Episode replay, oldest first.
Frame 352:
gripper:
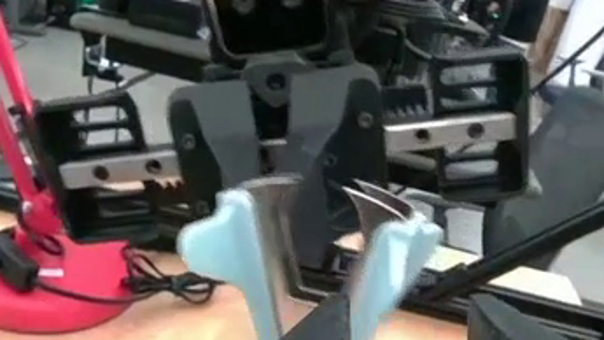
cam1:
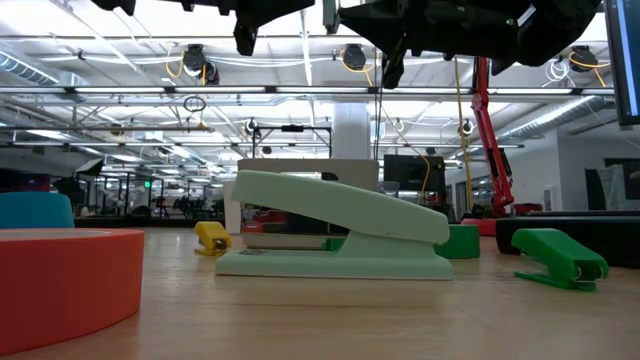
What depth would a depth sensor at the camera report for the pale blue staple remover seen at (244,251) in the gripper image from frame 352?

13.6 cm

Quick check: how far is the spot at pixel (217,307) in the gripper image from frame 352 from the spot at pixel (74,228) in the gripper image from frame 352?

34.4 cm

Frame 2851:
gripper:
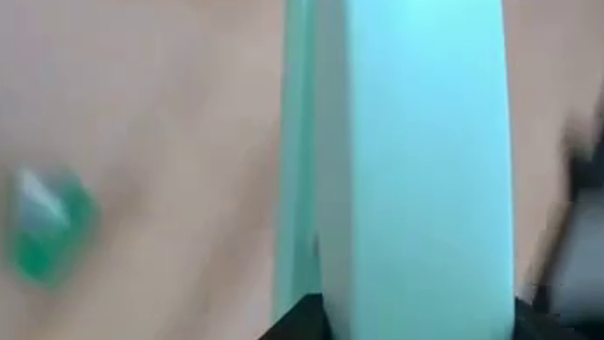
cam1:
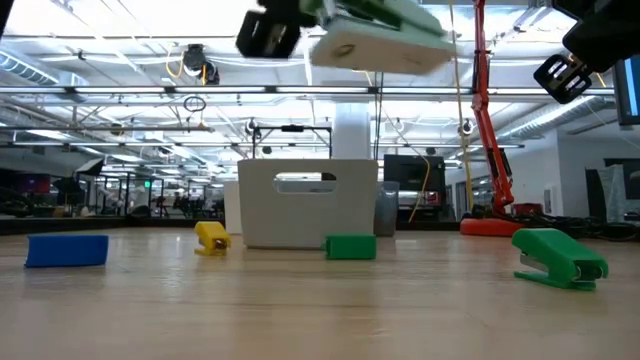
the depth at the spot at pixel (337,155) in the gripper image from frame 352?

18.8 cm

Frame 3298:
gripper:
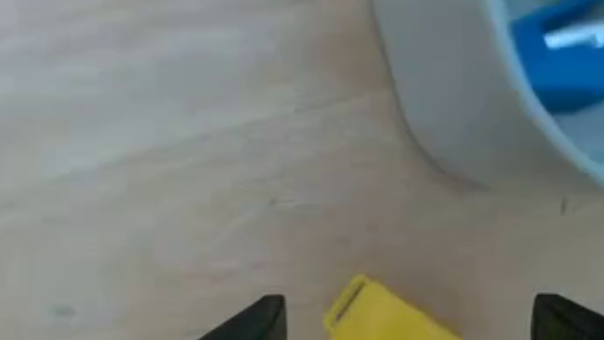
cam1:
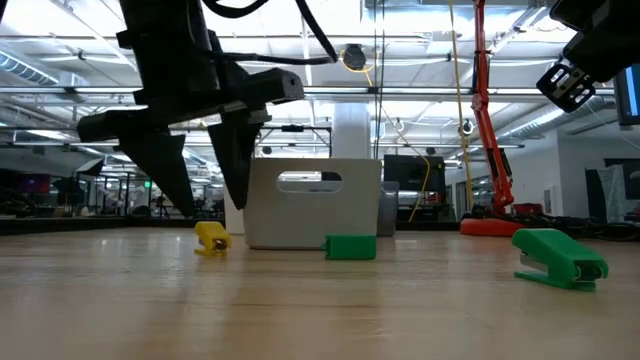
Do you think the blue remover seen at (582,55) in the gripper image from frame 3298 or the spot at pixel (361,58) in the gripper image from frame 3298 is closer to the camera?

The blue remover seen at (582,55) in the gripper image from frame 3298

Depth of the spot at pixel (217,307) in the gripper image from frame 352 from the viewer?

55.2 cm

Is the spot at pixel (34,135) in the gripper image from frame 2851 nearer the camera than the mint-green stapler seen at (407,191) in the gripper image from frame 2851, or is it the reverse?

The mint-green stapler seen at (407,191) in the gripper image from frame 2851

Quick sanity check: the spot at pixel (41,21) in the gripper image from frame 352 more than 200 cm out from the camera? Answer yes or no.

Yes

